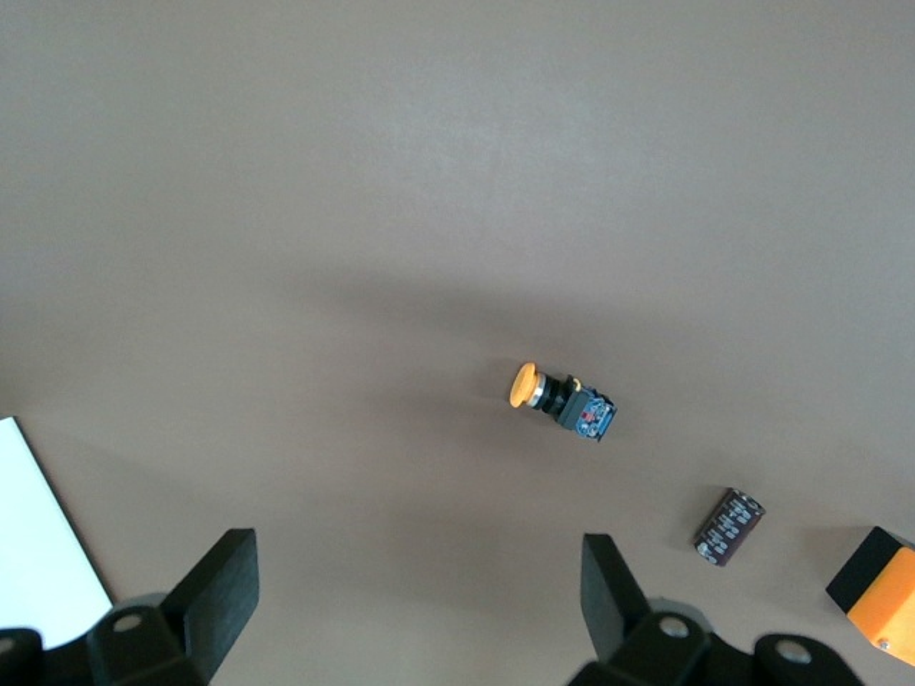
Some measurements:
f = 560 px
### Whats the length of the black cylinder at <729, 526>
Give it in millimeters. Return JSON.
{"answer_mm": 66}

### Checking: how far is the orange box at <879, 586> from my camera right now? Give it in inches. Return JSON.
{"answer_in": 17.7}

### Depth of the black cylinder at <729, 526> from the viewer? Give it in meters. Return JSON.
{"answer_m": 0.462}

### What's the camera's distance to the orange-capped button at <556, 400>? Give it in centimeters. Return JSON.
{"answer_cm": 44.3}

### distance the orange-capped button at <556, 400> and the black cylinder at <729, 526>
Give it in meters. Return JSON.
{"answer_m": 0.185}

